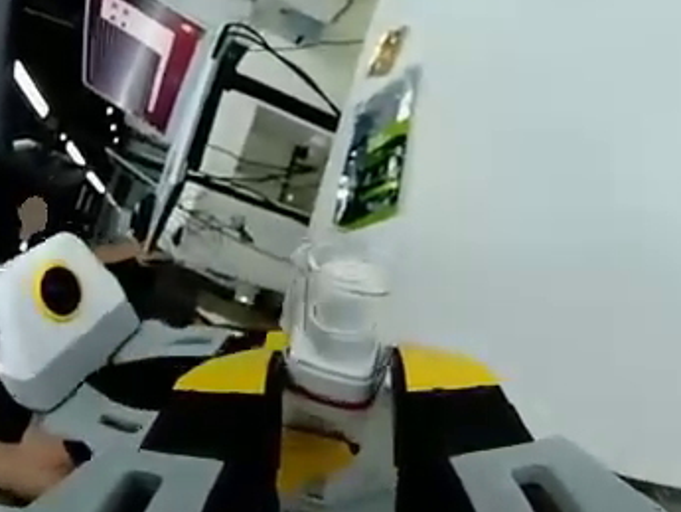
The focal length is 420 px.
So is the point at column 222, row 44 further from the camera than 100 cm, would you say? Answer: No.
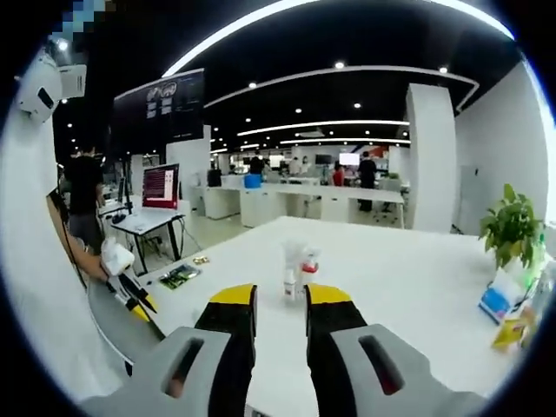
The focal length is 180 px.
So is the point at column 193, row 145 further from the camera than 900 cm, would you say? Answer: No.
